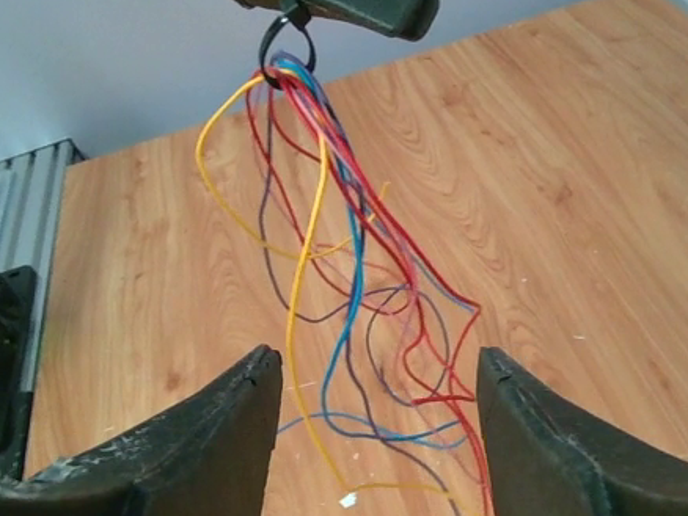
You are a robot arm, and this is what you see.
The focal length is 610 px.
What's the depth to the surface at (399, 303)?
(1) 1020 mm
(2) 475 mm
2
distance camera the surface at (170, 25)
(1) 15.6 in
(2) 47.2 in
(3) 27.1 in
3
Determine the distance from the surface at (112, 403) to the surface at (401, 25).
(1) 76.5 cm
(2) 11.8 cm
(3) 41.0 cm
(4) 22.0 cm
3
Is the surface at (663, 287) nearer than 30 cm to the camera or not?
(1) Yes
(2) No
2
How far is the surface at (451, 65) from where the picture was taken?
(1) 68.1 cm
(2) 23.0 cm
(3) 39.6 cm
1
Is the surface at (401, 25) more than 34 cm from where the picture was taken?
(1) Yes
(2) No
2
